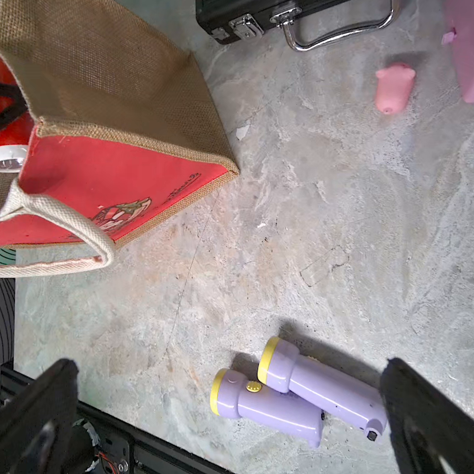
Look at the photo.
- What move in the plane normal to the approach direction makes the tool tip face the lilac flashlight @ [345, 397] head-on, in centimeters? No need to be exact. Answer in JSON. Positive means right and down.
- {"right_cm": 12, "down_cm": 19}
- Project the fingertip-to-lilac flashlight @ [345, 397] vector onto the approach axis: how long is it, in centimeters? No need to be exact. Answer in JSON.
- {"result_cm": 12}
